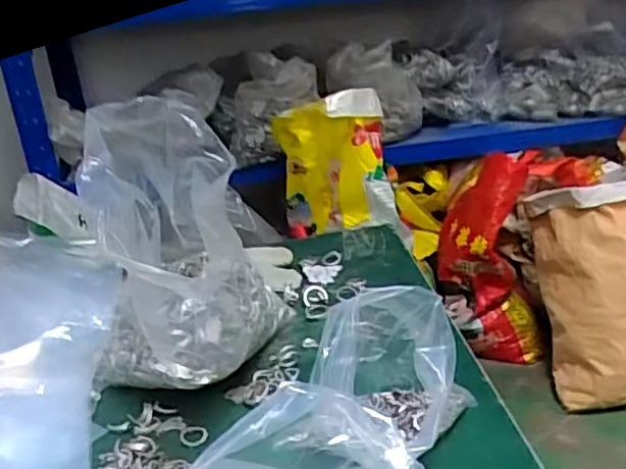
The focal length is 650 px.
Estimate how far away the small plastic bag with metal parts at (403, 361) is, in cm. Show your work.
Opposite edges: (332, 306), (472, 407)
Actual span ≈ 11.3 cm
Apparent span = √((472 − 332)² + (407 − 306)²) = 173 px
Distance = focal length × actual span / apparent span = 650 × 11.3 / 173 = 42.5 cm
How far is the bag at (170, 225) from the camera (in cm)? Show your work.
Opposite edges: (175, 99), (175, 388)
Actual span ≈ 22.9 cm
Apparent span = 388 − 99 = 289 px
Distance = focal length × actual span / apparent span = 650 × 22.9 / 289 = 51.5 cm
